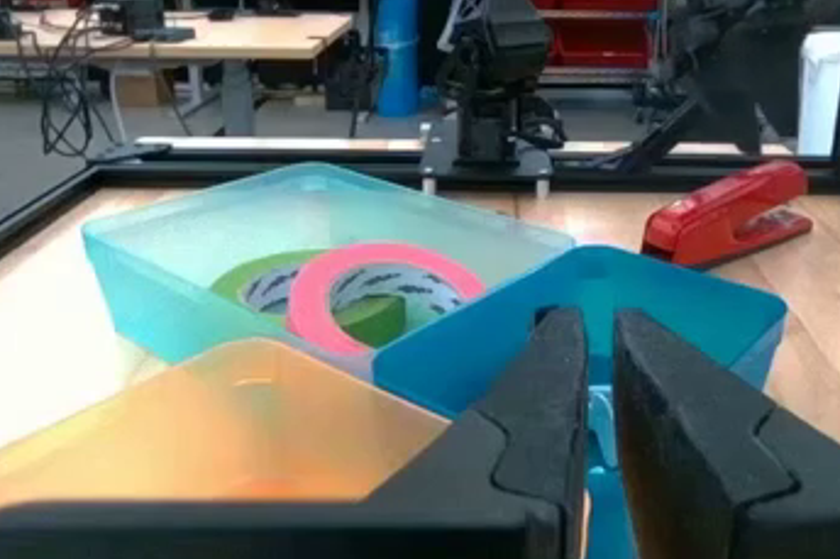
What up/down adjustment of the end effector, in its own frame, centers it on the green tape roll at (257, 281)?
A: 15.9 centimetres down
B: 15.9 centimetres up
A
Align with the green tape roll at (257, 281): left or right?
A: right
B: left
B
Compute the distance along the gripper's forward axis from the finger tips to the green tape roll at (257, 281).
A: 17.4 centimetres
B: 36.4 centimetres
B
